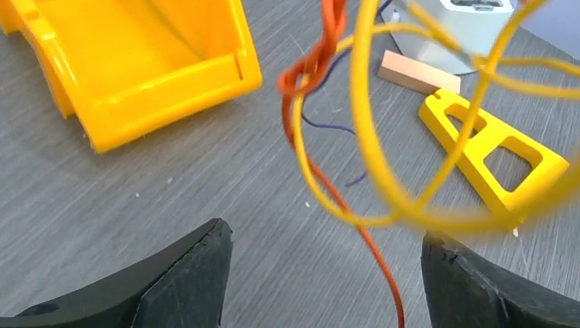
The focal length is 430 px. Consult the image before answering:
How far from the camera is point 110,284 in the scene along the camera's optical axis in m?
0.094

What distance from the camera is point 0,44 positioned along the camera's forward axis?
330mm

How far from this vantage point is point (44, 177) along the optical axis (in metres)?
0.274

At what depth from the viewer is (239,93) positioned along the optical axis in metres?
0.308

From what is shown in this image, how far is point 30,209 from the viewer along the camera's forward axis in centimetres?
26.1

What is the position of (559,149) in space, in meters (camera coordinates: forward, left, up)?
(0.379, -0.252, 0.015)

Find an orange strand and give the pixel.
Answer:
(392, 284)

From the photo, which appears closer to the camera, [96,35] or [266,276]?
[266,276]

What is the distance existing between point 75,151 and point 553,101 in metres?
0.430

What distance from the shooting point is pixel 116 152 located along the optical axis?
29.4 centimetres

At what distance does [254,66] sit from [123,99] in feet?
0.295

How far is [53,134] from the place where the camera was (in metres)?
0.294

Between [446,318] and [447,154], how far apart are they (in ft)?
0.839

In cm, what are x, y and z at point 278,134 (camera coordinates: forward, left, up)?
(32.7, 0.8, 2.2)

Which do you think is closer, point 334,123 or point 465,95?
point 334,123

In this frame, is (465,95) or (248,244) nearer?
(248,244)

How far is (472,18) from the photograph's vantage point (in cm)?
36.5

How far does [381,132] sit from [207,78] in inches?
5.66
